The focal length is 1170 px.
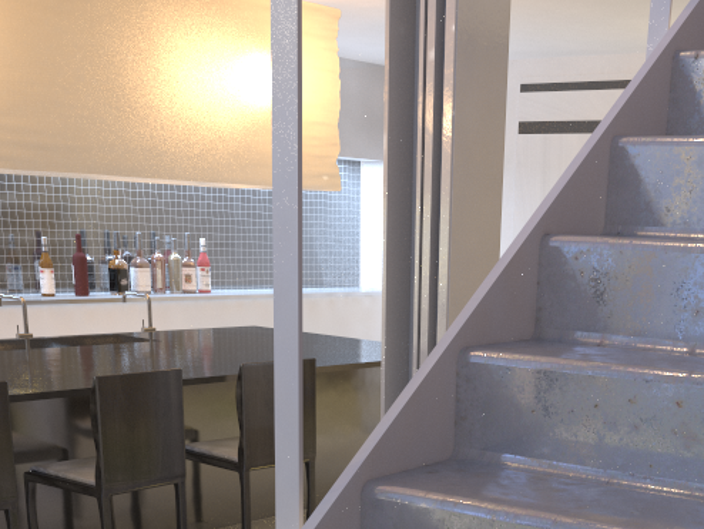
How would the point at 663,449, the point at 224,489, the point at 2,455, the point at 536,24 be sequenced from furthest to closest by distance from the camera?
the point at 536,24, the point at 224,489, the point at 2,455, the point at 663,449

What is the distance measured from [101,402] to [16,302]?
1603mm

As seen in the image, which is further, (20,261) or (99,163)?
(20,261)

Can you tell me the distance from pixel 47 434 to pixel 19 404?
0.27 ft

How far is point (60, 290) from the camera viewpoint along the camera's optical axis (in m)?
3.97

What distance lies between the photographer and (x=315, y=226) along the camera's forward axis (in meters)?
4.77

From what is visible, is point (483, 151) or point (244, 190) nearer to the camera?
point (483, 151)

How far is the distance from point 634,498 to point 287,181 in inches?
12.4

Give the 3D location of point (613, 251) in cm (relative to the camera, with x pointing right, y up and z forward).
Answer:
(21, 1, 99)

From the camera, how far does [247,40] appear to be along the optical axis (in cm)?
299

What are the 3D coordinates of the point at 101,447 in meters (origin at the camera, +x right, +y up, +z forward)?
(-0.44, -0.32, 2.10)

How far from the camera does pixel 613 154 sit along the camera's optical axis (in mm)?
1130

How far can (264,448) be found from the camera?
238 cm

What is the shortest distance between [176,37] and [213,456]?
3.08 feet

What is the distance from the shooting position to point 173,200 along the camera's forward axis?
4291mm

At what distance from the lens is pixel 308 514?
8.13 feet

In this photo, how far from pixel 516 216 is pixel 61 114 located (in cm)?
214

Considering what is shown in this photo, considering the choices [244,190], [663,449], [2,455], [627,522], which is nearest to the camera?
[627,522]

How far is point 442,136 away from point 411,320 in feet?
1.15

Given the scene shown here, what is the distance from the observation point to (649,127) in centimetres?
120

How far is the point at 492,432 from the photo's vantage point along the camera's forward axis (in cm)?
92

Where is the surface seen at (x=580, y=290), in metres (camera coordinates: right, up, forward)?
(0.19, -0.02, 1.01)

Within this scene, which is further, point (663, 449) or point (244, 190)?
point (244, 190)
